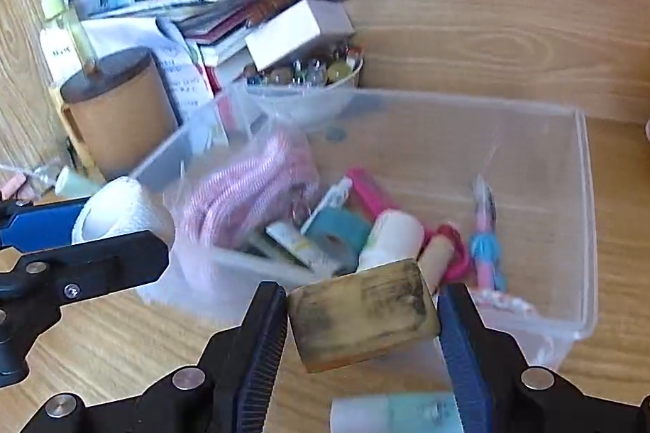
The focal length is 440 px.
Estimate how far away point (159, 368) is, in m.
0.227
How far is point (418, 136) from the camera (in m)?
0.300
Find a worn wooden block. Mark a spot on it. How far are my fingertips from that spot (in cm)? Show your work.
Where the fingertips would meet: at (362, 308), depth ~ 12.9 cm
Worn wooden block: at (345, 320), depth ~ 11.6 cm
Ahead = object depth - fingertip depth = 11.6 - 12.9 = -1.3 cm
Right of the fingertips ~ -0.5 cm
Down from the fingertips ~ 0.0 cm
Total distance = sqrt(ahead**2 + right**2 + down**2) = sqrt((-1.3)**2 + (-0.5)**2 + 0.0**2) = 1.4 cm
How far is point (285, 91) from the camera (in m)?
0.315
